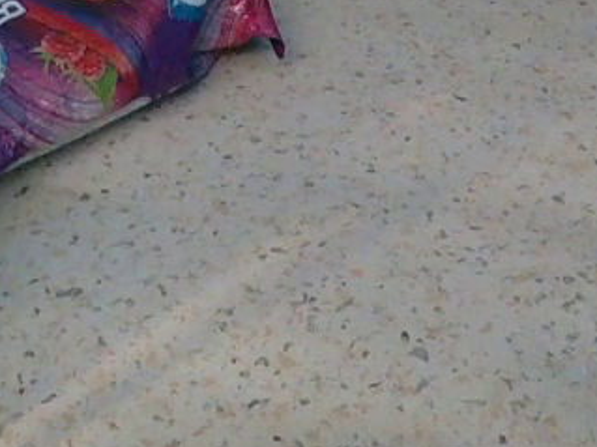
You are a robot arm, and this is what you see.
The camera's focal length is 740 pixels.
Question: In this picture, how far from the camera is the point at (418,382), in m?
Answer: 0.193 metres from the camera.

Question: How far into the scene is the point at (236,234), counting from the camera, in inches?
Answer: Somewhere near 9.0 inches.

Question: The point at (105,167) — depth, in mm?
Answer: Depth: 250 millimetres.

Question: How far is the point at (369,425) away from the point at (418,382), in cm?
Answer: They're about 1.9 centimetres apart.

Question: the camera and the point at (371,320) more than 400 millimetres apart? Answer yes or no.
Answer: no

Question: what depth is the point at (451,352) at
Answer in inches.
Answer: 7.8 inches, roughly.

